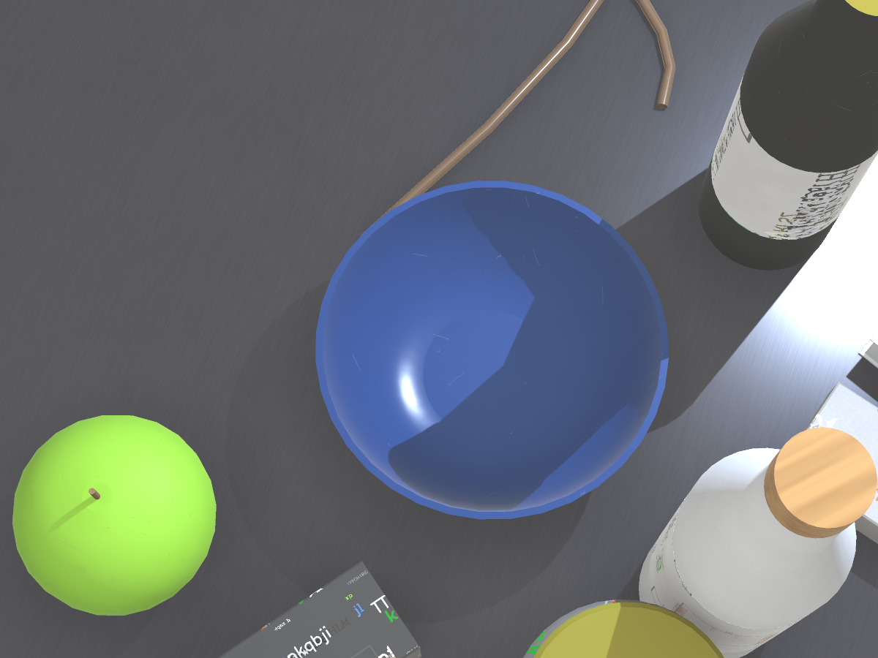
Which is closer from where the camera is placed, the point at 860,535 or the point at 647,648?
the point at 647,648

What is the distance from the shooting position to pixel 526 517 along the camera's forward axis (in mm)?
730

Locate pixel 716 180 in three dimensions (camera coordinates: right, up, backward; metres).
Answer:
(0.117, 0.062, -0.723)

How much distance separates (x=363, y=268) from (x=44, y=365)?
14.9cm

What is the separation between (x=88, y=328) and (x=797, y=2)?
0.36 meters

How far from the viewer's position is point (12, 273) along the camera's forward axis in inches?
30.06

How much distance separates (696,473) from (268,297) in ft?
0.66

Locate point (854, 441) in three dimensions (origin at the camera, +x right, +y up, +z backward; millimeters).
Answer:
(122, -33, -503)

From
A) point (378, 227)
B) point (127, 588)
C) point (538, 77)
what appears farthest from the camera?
point (538, 77)

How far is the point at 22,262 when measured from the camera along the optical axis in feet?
2.51

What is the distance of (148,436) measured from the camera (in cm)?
67.8

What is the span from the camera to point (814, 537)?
20.12 inches

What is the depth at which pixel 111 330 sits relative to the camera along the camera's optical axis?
0.76 metres

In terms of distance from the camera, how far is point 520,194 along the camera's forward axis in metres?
0.72

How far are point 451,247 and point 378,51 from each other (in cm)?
11.0

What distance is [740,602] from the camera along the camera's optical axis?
0.58 meters

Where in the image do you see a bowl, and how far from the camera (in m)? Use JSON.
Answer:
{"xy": [492, 349], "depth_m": 0.748}

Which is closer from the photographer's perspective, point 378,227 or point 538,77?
point 378,227
